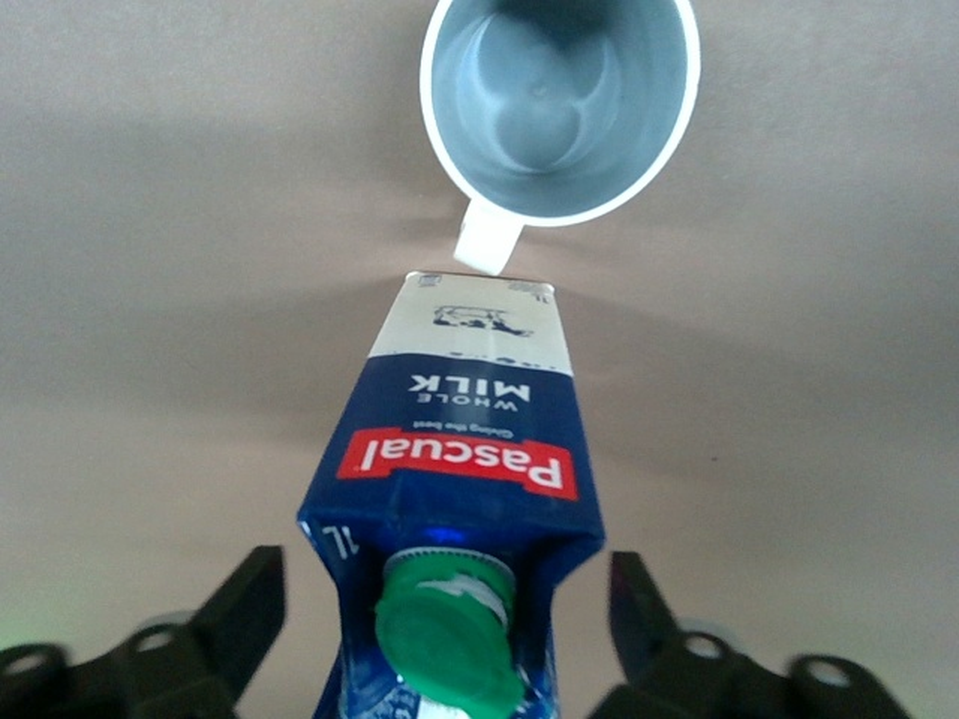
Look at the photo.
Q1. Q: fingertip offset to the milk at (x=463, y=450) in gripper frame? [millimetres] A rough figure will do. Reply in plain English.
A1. The move is 5 mm right, 44 mm up and 19 mm back.

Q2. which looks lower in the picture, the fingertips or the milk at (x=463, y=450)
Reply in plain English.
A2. In the picture, the fingertips appear lower than the milk at (x=463, y=450).

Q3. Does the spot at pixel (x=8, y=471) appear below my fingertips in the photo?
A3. No.

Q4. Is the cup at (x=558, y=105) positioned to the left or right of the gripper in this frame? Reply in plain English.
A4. It's right for the cup at (x=558, y=105).

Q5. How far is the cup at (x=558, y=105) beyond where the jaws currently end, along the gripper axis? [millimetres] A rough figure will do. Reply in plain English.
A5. Something like 100 mm.

